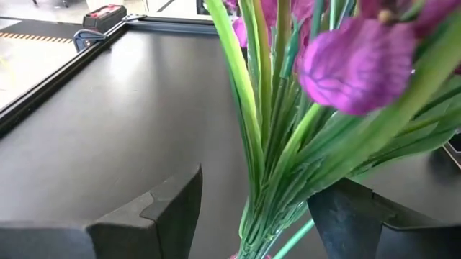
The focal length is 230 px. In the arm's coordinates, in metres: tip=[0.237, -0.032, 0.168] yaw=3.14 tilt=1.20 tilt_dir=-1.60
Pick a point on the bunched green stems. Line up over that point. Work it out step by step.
Bunched green stems: pixel (270, 144)
Where the gripper would land: (254, 172)
Offset right in the image ≈ 0.003 m
Offset up in the image ≈ -0.007 m, ignoring height (the point only appears above the landing spot because of the viewpoint)
Image right, in the arm's axes = (cos(yaw), sin(yaw)) = (cos(3.14), sin(3.14)) = (-1.000, 0.002)
Image up, in the arm's axes = (-sin(yaw), cos(yaw)) = (-0.002, -1.000)
Move = offset right · image right + offset up · image up = 0.003 · (-1.000, 0.002) + (-0.007) · (-0.002, -1.000) = (-0.003, 0.007) m
Goal = tip + move = (0.237, -0.032) + (-0.003, 0.007) = (0.234, -0.025) m
Distance to move = √((-0.003)² + 0.007²) = 0.008 m
Lined up already (within 0.02 m)? 0.008 < 0.02, so yes
